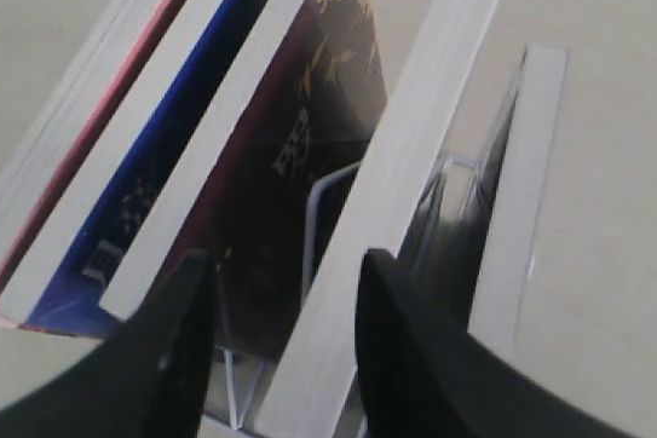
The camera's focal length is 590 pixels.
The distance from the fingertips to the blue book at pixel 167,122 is 8.4 cm.
